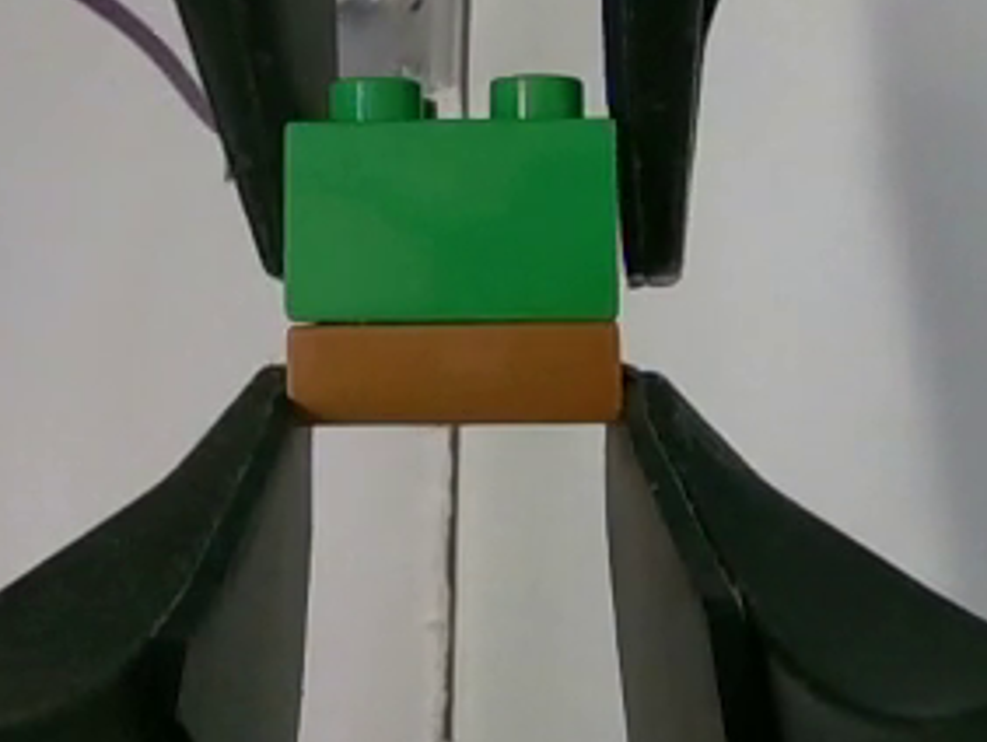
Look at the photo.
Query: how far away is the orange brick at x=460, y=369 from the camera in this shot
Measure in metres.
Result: 0.131 metres, roughly.
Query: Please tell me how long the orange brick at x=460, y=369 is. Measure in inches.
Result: I'd say 1.2 inches.
